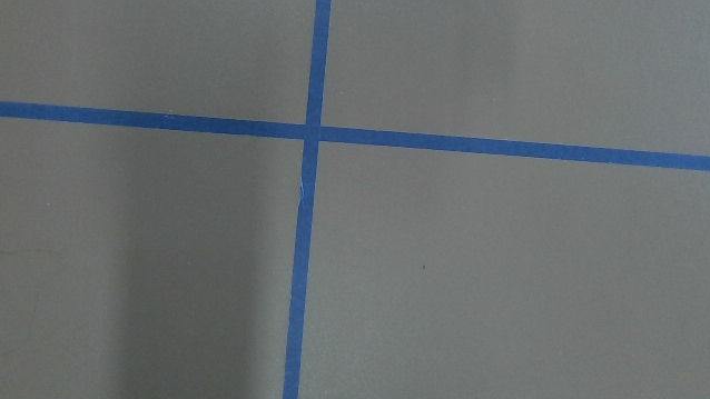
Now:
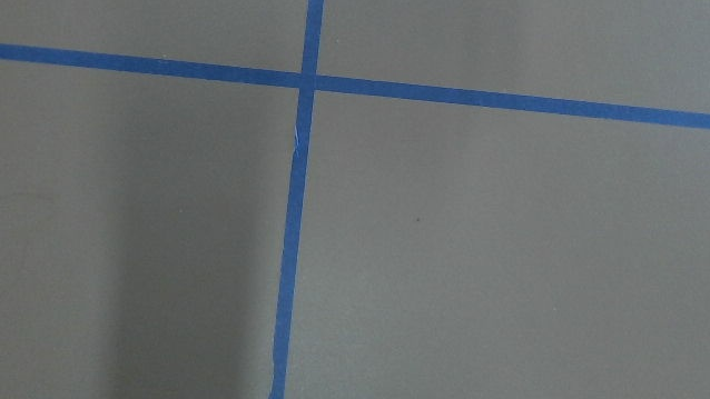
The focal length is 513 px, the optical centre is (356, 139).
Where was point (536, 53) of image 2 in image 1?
[536, 100]
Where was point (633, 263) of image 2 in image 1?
[636, 305]
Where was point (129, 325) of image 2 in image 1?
[140, 377]
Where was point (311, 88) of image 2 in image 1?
[315, 139]
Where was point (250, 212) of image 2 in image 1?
[258, 263]
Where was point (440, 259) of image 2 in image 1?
[445, 305]
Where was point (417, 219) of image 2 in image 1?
[423, 266]
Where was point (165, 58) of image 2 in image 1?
[171, 113]
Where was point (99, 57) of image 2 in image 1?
[106, 113]
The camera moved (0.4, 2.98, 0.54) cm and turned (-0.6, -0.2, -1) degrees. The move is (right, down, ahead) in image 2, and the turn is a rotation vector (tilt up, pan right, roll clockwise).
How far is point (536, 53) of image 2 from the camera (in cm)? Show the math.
In image 1: (536, 100)
Lens distortion: small
With the camera's turn undone = (536, 100) rotated by (0.6, 0.2, 1) degrees = (539, 98)
Parallax in y = 98 - 53 = 45 px
Pixels from centre = 98 - 139 = -41 px
Depth = (focal length * move down - pixels from centre * move ahead) / parallax = (513 * 2.98 - (-41) * 0.54) / 45 = (1528.74 - (-22.14)) / 45 = 1550.88 / 45 = 34.5 cm
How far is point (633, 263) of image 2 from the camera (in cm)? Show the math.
In image 1: (636, 305)
Lens distortion: small
With the camera's turn undone = (636, 305) rotated by (0.6, 0.2, 1) degrees = (634, 304)
Parallax in y = 304 - 263 = 41 px
Pixels from centre = 304 - 139 = 165 px
Depth = (focal length * move down - pixels from centre * move ahead) / parallax = (513 * 2.98 - 165 * 0.54) / 41 = (1528.74 - 89.1) / 41 = 1439.64 / 41 = 35.1 cm
